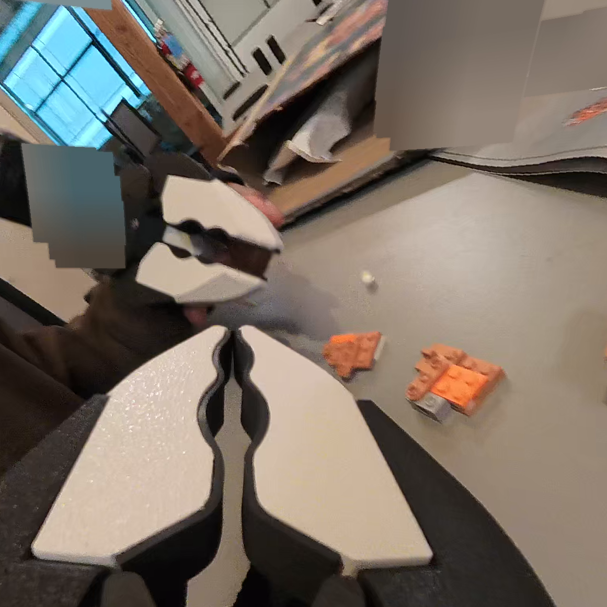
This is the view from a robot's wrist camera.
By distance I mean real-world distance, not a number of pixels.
**Question:** Give me the direct distance from point column 148, row 66 to point column 20, row 53.
**Answer:** ~315.9 cm

**Question:** Out of point column 604, row 484 and point column 148, row 66, which is closer in?
**Answer:** point column 604, row 484

**Question:** What's the distance to point column 247, row 430 from the camera position?
**Answer:** ~10.5 cm

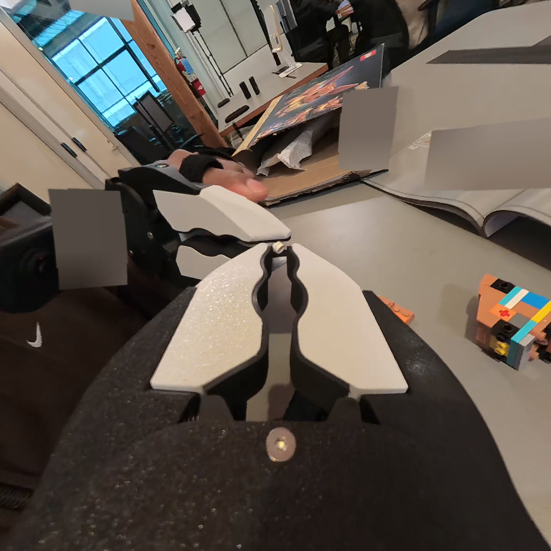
**Question:** Give me the direct distance from point column 380, row 26 to point column 204, row 257.
**Answer:** ~242.2 cm

**Question:** Out of point column 207, row 331 and point column 382, row 29, which is closer in?
**Answer:** point column 207, row 331

**Question:** What's the distance to point column 404, row 357 from the camera position?
**Answer:** ~7.2 cm

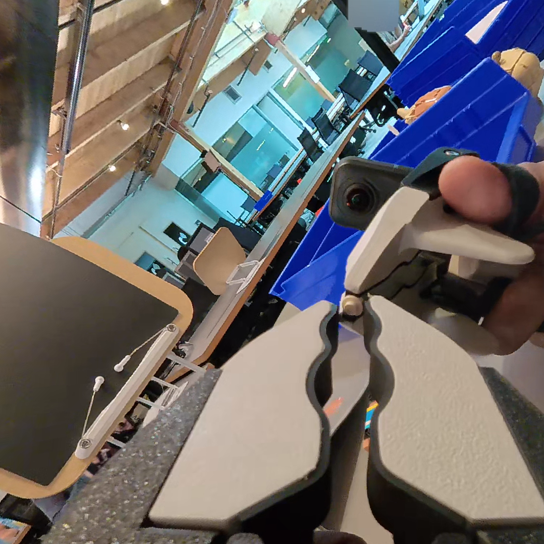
**Question:** Give me the direct distance from point column 122, row 40 to point column 423, row 314.
**Answer:** ~668.7 cm

**Question:** Out of point column 423, row 314 and point column 145, row 372, which is closer in?
**Answer:** point column 423, row 314

**Question:** What's the distance to point column 122, row 40 from the camera position?
**Answer:** ~598.0 cm

